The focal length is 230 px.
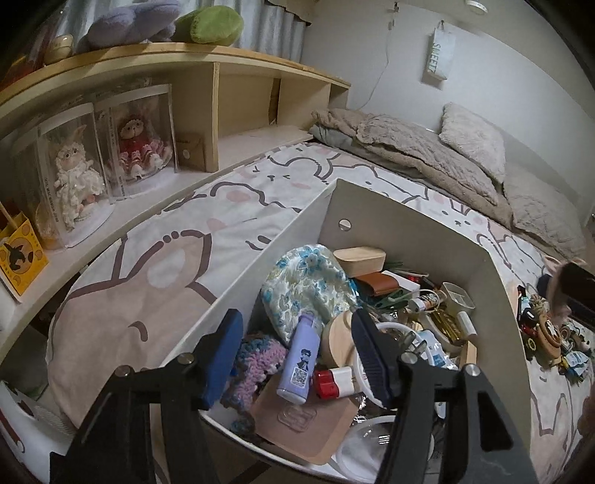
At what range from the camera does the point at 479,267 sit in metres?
0.26

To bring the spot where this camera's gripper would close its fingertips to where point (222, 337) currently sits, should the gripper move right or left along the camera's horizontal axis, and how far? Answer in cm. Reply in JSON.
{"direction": "left", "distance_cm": 3.0}

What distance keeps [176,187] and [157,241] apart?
0.527ft

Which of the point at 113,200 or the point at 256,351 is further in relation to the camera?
the point at 113,200

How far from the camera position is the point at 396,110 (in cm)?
99.3

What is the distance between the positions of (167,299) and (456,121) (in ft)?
4.05

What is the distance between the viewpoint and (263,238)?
34.4 centimetres

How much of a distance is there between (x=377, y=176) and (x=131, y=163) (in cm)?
70.2

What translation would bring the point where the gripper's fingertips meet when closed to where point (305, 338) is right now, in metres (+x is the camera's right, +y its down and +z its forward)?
(0.009, 0.033, 0.047)

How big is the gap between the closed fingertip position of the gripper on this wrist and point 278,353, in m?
0.06

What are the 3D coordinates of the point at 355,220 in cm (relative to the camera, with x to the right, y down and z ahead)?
(8.8, -5.1, 32.7)

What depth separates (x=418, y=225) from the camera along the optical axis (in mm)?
288

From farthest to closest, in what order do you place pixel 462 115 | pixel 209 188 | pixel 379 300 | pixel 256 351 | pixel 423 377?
pixel 462 115, pixel 209 188, pixel 379 300, pixel 256 351, pixel 423 377

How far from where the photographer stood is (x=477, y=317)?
227 millimetres

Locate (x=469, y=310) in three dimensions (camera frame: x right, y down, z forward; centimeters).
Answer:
(23.3, 7.4, 23.5)

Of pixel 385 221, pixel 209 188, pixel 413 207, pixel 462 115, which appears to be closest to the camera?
pixel 385 221

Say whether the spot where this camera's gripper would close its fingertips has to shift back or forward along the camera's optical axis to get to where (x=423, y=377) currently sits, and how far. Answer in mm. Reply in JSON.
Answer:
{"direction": "back", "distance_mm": 70}

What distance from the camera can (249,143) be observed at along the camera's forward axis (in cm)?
66.2

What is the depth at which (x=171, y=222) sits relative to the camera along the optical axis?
0.32m

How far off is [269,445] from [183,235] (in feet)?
0.95

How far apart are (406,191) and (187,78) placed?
0.68 meters

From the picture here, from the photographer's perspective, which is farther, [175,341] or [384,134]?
[384,134]

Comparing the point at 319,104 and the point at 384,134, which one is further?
the point at 319,104

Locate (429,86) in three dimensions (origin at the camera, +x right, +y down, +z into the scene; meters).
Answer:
(0.720, -0.904, 0.813)

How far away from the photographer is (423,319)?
0.773 feet

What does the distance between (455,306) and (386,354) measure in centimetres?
24.5

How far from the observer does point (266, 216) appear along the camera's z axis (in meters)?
0.39
